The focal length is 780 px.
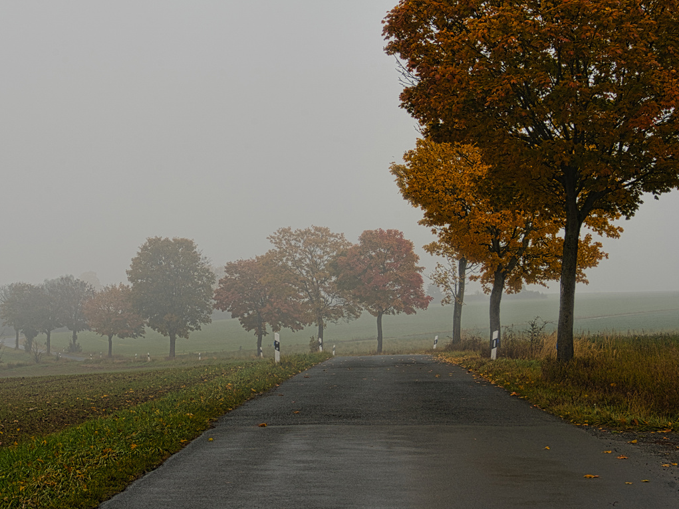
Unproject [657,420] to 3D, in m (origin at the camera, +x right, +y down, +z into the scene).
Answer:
(4.72, 2.48, 12.21)

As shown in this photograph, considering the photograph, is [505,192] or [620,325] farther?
[620,325]

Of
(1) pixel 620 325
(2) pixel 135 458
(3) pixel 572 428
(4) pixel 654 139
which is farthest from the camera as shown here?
(1) pixel 620 325

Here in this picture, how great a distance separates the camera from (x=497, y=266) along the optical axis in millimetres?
31455

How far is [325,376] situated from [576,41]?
34.8ft

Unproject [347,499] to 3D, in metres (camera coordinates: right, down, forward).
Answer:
(0.07, 2.25, 7.24)

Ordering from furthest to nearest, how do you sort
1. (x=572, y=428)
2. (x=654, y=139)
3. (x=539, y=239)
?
(x=539, y=239)
(x=654, y=139)
(x=572, y=428)

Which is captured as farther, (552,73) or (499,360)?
(499,360)

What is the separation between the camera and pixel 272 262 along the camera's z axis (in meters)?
64.4

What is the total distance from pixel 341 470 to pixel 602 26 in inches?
456

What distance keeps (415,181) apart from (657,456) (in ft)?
71.6

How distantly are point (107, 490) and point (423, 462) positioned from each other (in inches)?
140

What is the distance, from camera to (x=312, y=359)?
3047cm

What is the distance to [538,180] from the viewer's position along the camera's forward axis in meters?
19.1

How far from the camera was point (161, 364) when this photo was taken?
60.4 meters

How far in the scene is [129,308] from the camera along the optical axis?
75.6 m

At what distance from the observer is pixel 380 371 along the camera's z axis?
23.4 m

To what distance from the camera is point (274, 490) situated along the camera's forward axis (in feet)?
24.9

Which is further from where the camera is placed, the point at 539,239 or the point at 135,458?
the point at 539,239

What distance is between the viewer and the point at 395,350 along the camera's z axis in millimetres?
53109

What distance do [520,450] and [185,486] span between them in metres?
4.37

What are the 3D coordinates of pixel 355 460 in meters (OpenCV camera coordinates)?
(0.18, 2.41, 9.24)

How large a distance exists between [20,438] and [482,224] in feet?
66.5
